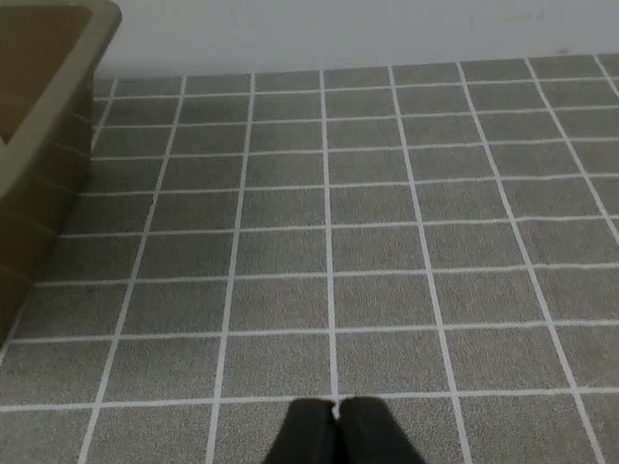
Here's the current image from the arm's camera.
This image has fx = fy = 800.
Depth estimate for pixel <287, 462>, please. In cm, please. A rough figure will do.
~9cm
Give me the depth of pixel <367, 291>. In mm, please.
~380mm
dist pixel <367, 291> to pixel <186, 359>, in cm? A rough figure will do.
~9cm
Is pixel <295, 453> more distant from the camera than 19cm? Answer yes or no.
No
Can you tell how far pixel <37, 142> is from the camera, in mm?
~322mm
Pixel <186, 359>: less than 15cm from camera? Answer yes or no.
No
